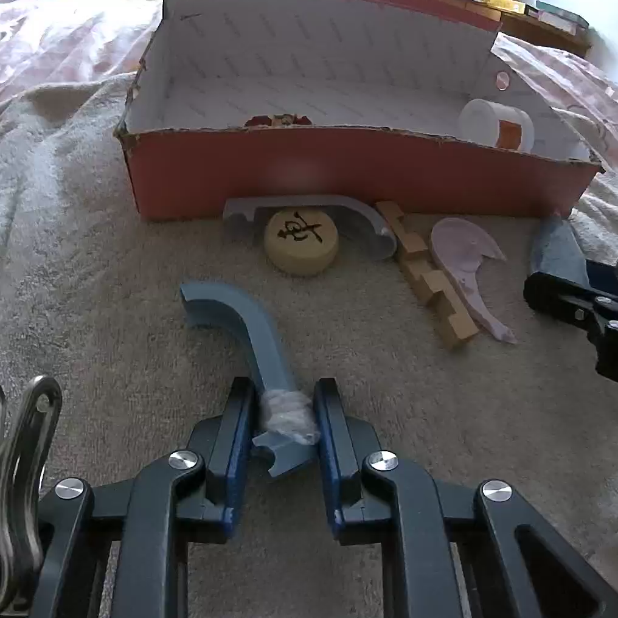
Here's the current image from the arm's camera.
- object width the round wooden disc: 1.2 in.
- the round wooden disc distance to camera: 5.9 in.
